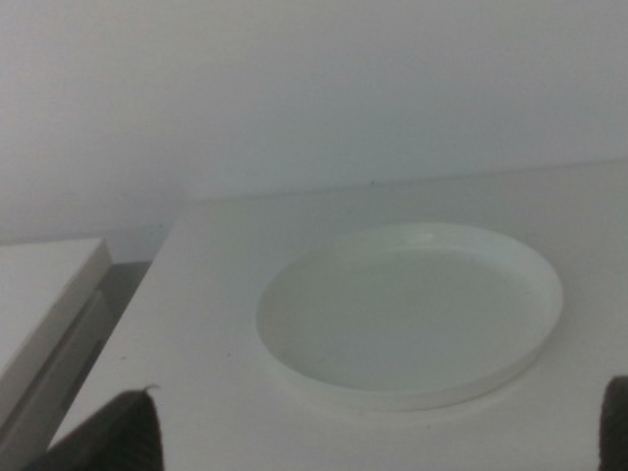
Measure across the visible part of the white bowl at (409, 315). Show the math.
Actual size ≈ 18.0 cm
Opposite edges: (256, 316), (558, 316)
Apparent size = 558 - 256 = 302 px
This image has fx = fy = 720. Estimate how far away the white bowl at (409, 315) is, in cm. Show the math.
Depth = focal length × actual size / apparent size = 720 × 18.0 / 302 = 42.9 cm
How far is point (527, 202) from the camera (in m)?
0.57
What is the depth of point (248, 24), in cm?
56.2
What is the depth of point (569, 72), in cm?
57.6
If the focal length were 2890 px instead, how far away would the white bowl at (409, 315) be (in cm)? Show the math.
Depth = focal length × actual size / apparent size = 2890 × 18.0 / 302 = 172.3 cm
